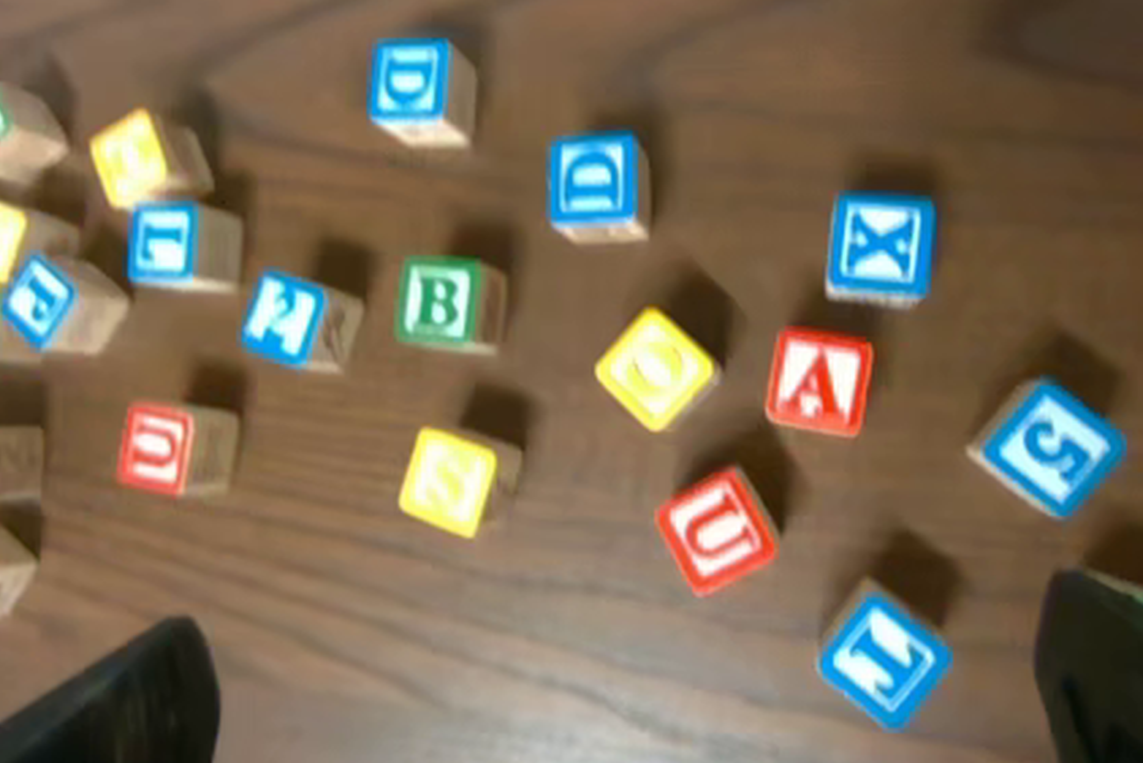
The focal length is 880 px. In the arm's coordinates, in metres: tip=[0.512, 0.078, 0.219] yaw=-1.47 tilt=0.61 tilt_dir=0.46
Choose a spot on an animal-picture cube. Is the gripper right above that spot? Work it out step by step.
Animal-picture cube: pixel (718, 528)
Where the gripper would land: (744, 541)
Gap right in the picture ≈ -0.009 m
Gap up in the picture ≈ 0.004 m
Picture right, in the arm's axes = (cos(yaw), sin(yaw)) = (cos(-1.47), sin(-1.47)) = (0.101, -0.995)
Picture up, in the arm's axes = (-sin(yaw), cos(yaw)) = (0.995, 0.101)
Move = gap right × picture right + gap up × picture up = -0.009 × (0.101, -0.995) + 0.004 × (0.995, 0.101) = (0.003, 0.009) m
Target = tip + move = (0.512, 0.078) + (0.003, 0.009) = (0.515, 0.087) m
Length of the move = √(0.003² + 0.009²) = 0.009 m
Lined up (within 0.02 m)? 0.009 < 0.02, so yes
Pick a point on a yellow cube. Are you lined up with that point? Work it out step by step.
Yellow cube: pixel (655, 370)
Where the gripper would land: (744, 541)
Gap right in the picture ≈ -0.029 m
Gap up in the picture ≈ 0.055 m
Picture right, in the arm's axes = (cos(yaw), sin(yaw)) = (cos(-1.47), sin(-1.47)) = (0.101, -0.995)
Picture up, in the arm's axes = (-sin(yaw), cos(yaw)) = (0.995, 0.101)
Move = gap right × picture right + gap up × picture up = -0.029 × (0.101, -0.995) + 0.055 × (0.995, 0.101) = (0.052, 0.034) m
Target = tip + move = (0.512, 0.078) + (0.052, 0.034) = (0.564, 0.112) m
Length of the move = √(0.052² + 0.034²) = 0.062 m
Lined up (within 0.02 m)? 0.062 ≥ 0.02, so no
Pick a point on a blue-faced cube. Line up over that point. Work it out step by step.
Blue-faced cube: pixel (422, 69)
Where the gripper would land: (744, 541)
Gap right in the picture ≈ -0.113 m
Gap up in the picture ≈ 0.167 m
Picture right, in the arm's axes = (cos(yaw), sin(yaw)) = (cos(-1.47), sin(-1.47)) = (0.101, -0.995)
Picture up, in the arm's axes = (-sin(yaw), cos(yaw)) = (0.995, 0.101)
Move = gap right × picture right + gap up × picture up = -0.113 × (0.101, -0.995) + 0.167 × (0.995, 0.101) = (0.155, 0.129) m
Target = tip + move = (0.512, 0.078) + (0.155, 0.129) = (0.667, 0.207) m
Length of the move = √(0.155² + 0.129²) = 0.202 m
Lined up before moving (within 0.02 m)? 0.202 ≥ 0.02, so no
